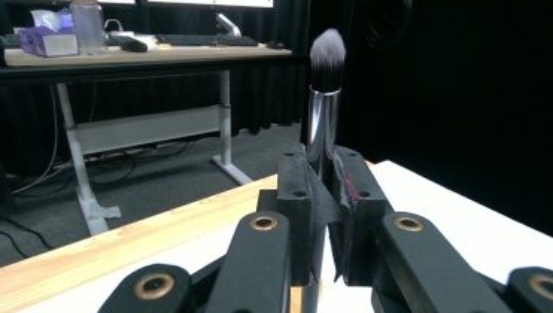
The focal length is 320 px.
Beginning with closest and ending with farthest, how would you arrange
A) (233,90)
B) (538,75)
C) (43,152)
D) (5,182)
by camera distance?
(538,75) → (5,182) → (43,152) → (233,90)

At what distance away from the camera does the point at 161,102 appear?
1.679m

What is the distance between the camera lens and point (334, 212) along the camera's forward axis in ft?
0.280

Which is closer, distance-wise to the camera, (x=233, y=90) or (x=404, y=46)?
(x=404, y=46)

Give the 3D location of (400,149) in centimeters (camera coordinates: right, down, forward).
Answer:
(55.4, -3.0, 143.3)

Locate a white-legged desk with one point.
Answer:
(148,52)

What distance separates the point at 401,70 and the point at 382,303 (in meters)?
1.444

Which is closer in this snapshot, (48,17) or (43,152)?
(48,17)

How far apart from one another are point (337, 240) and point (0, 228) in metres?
1.800

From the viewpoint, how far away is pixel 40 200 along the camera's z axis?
159.4 cm

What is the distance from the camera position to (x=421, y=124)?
131.8 cm

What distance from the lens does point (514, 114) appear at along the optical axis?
3.336ft

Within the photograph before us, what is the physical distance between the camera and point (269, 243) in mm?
65

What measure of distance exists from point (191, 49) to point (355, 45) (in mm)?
731

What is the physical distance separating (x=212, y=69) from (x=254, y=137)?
136.1cm

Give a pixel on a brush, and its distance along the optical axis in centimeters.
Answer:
(322, 119), 9.3 centimeters

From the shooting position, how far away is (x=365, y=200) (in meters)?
0.076

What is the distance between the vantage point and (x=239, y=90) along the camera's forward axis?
7.457 feet

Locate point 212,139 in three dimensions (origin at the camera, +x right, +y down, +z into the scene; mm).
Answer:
(-461, -123, 2349)
